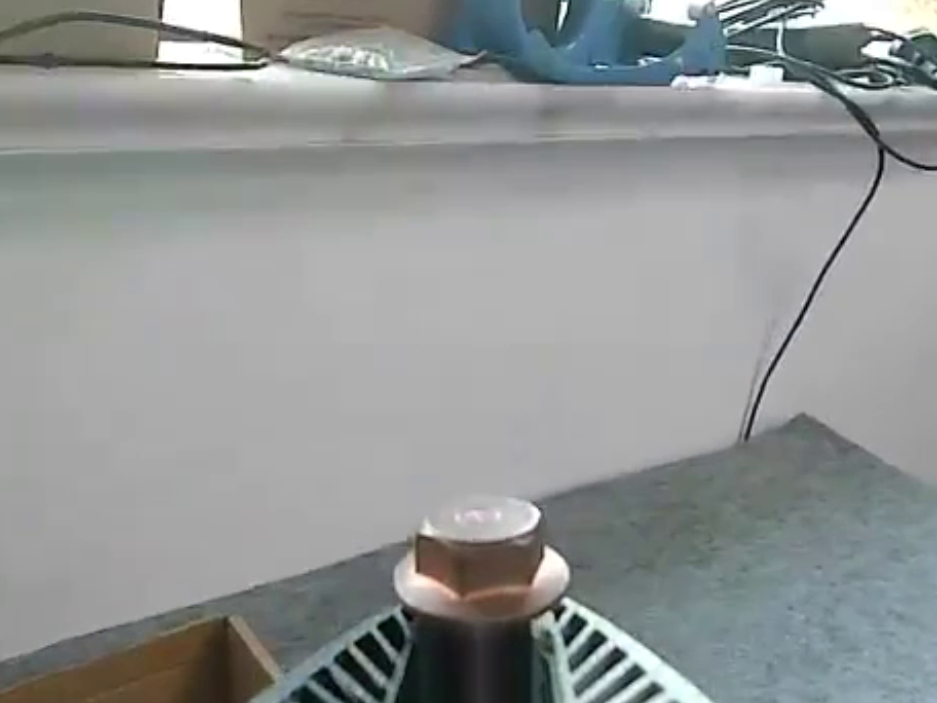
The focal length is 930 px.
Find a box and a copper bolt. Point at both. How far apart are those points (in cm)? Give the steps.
Box: pixel (284, 13), depth: about 44.2 cm
Copper bolt: pixel (479, 572), depth: about 10.8 cm
Offset in the image plane: about 25.2 cm
Depth offset = 44.2 - 10.8 = 33.4 cm
Distance = sqrt(offset in the image plane^2 + depth offset^2) = sqrt(25.2^2 + 33.4^2) = 41.8 cm
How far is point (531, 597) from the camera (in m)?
0.11
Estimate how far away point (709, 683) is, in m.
0.47
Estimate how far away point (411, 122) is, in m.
0.43
